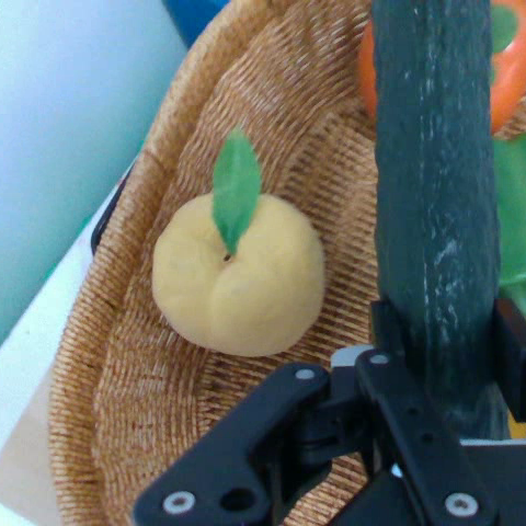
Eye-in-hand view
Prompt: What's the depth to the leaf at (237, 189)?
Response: 11.5 inches.

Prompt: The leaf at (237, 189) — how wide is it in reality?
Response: Approximately 0.8 inches.

